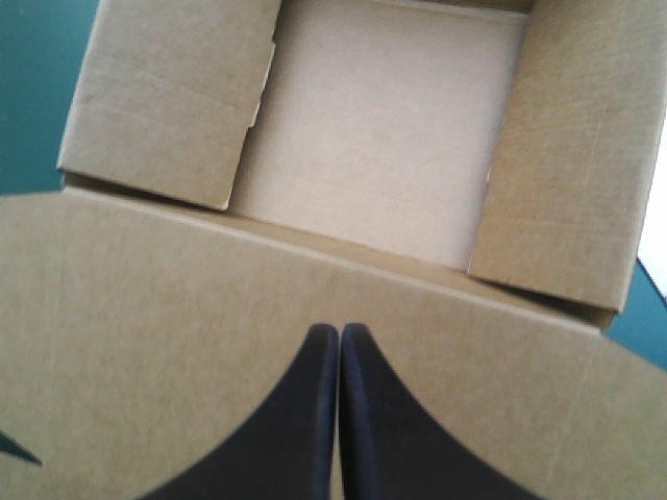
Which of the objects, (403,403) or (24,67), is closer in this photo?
(403,403)

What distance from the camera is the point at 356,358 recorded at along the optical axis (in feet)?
0.325

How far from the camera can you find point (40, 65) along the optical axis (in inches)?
15.56

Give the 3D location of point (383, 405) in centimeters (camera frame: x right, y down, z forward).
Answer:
(0.8, 2.9, 8.3)

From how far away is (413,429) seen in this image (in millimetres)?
77

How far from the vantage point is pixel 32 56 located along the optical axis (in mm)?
397

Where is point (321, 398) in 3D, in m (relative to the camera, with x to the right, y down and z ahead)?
(-0.002, 0.029, 0.086)

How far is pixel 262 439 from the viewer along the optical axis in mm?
73

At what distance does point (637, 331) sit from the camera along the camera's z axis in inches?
11.62

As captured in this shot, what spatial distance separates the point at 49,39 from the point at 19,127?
0.072 meters

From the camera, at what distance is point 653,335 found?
0.294 m

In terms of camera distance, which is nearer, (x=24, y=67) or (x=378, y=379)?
(x=378, y=379)

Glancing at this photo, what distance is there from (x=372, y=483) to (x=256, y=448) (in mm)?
17

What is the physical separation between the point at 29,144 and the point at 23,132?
1.1cm

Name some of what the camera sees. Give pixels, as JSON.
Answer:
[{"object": "flat lid", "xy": [157, 344]}]

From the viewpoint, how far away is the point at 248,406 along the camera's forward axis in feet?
0.773

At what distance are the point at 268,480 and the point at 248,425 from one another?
0.016 m
